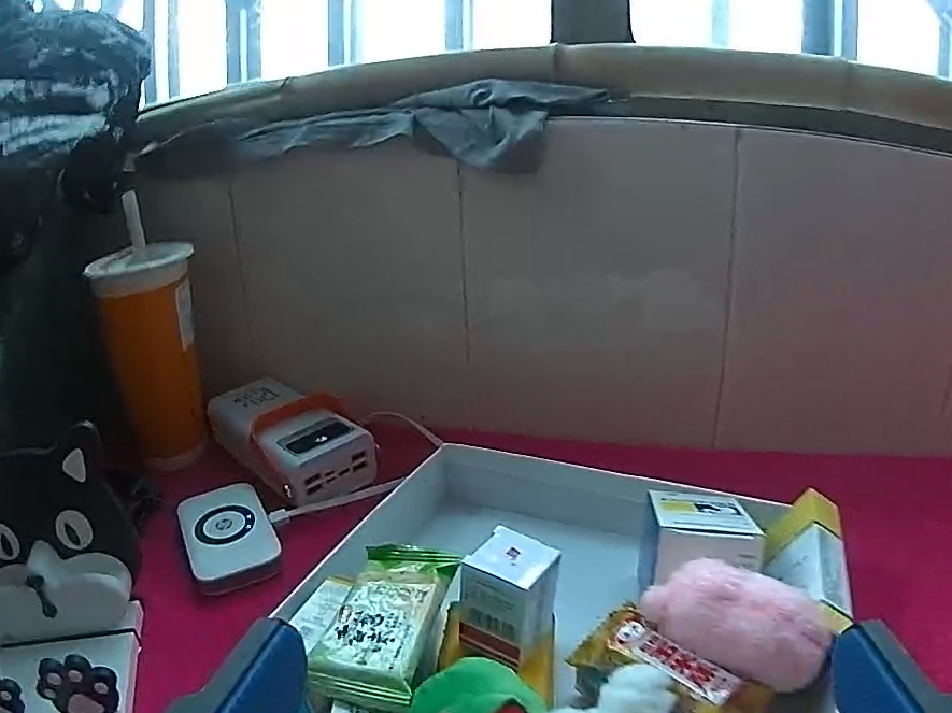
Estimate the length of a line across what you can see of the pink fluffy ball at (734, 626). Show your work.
Real size ≈ 3.8 cm
Edge pixels: (717, 663), (759, 573)
Size in pixels = √((759 − 717)² + (663 − 573)²) = 99 px
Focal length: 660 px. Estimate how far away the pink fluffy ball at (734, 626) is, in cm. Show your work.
Distance from the camera = focal length × real size ÷ size in pixels = 660 × 3.8 ÷ 99 = 25.3 cm
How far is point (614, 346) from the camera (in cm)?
49.0
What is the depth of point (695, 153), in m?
0.421
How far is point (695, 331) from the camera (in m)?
0.479
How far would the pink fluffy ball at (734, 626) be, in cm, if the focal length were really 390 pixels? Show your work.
Distance from the camera = focal length × real size ÷ size in pixels = 390 × 3.8 ÷ 99 = 15.0 cm
